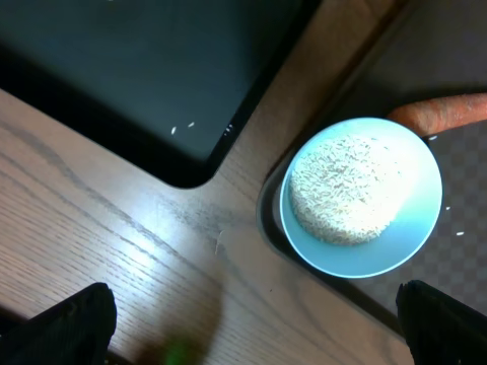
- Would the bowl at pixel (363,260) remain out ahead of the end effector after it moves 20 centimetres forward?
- No
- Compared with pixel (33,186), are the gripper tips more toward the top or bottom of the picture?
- Bottom
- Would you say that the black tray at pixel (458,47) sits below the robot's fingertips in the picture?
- No
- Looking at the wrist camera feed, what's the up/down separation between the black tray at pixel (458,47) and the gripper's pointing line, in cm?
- 5.5 centimetres up
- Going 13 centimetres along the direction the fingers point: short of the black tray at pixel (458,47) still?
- Yes
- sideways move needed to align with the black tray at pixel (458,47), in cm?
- 16.5 centimetres to the right
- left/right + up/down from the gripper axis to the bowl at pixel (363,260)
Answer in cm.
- 8.8 centimetres to the right and 10.0 centimetres down
